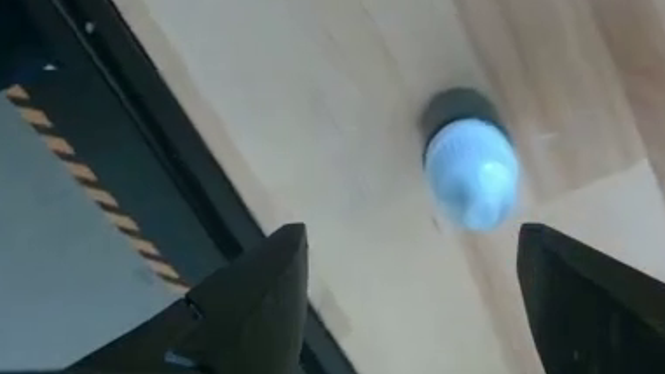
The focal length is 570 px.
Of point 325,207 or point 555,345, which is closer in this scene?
point 555,345

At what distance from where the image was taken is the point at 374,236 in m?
0.15

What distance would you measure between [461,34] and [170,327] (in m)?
0.09

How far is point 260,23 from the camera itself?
132 mm

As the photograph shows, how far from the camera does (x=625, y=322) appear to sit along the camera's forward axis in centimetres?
7.2

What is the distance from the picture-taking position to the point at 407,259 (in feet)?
0.50

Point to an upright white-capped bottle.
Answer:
(473, 170)

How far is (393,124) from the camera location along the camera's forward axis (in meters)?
0.14

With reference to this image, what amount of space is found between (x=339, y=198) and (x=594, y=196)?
64mm

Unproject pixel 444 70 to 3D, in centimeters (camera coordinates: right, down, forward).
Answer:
(2.6, -2.7, 13.0)

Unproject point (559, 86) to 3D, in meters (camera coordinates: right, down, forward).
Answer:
(0.053, -0.023, 0.128)

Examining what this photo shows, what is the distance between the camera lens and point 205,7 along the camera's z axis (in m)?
0.13

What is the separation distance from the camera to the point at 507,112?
13.2 cm

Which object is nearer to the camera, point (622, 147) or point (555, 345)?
point (555, 345)

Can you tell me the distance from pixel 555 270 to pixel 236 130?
0.279 ft

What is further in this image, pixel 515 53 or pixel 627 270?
pixel 515 53

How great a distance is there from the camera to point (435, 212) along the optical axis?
14.6 centimetres

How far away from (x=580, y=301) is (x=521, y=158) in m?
0.06
